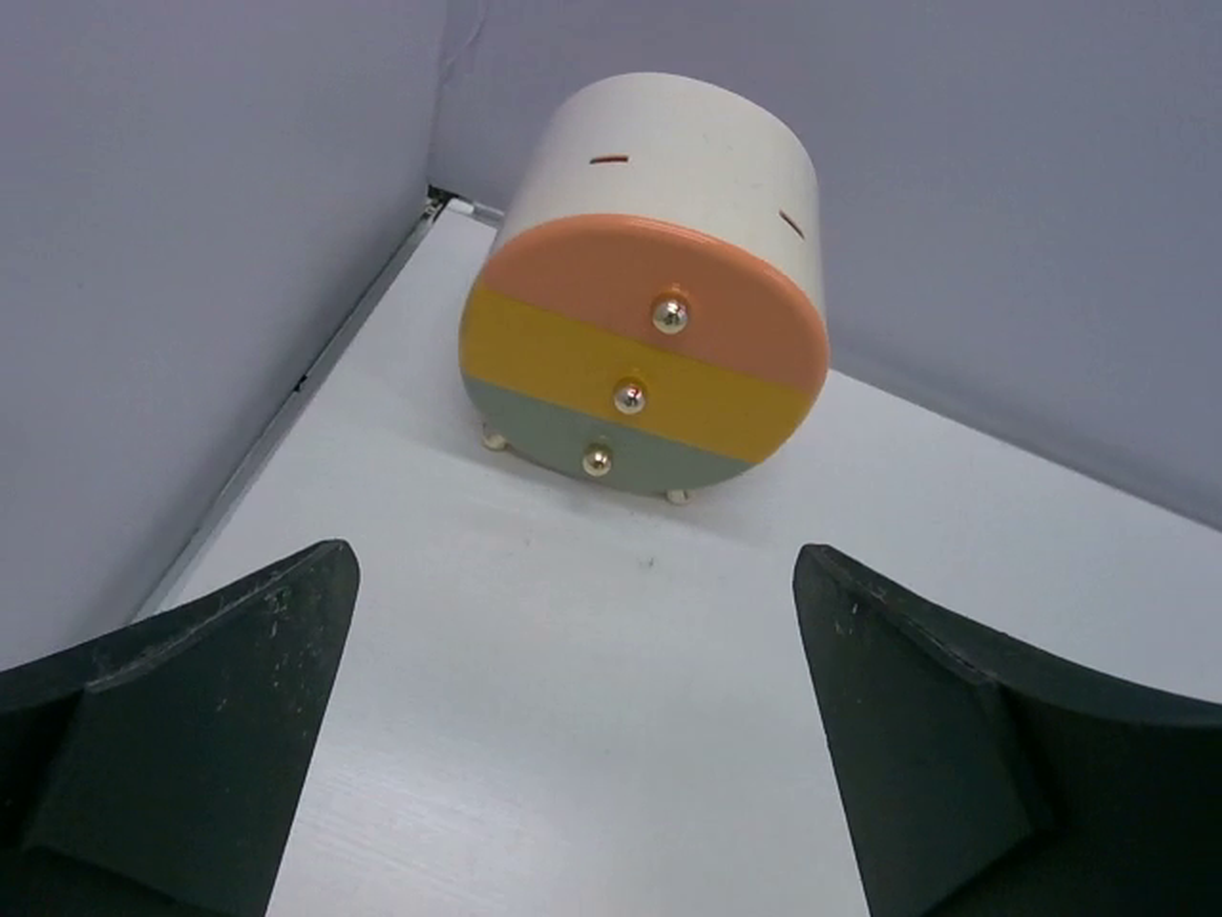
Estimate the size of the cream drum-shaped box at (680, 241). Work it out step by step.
Physical size ≈ 26.0 cm
Edge pixels: (597, 478), (732, 94)
Size in pixels = √((732 − 597)² + (478 − 94)²) = 407 px
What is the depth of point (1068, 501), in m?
0.714
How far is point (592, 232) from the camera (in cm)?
36.4
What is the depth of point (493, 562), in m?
0.535
